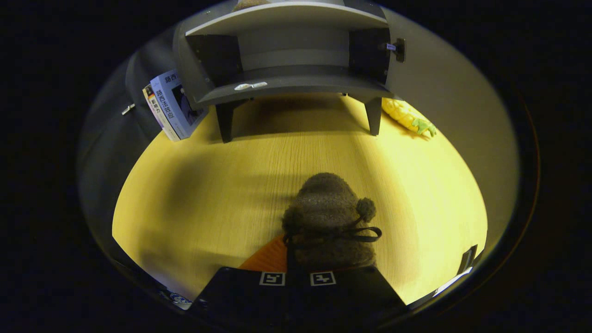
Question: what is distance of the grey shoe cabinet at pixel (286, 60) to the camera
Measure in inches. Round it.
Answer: 14 inches

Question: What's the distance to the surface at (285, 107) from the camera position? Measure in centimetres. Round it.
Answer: 39 centimetres

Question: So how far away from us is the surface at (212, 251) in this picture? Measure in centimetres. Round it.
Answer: 17 centimetres

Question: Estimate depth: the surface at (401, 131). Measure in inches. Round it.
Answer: 13 inches

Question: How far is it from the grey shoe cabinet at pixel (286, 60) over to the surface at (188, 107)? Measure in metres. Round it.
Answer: 0.36 metres

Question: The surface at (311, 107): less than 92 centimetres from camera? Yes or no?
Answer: yes

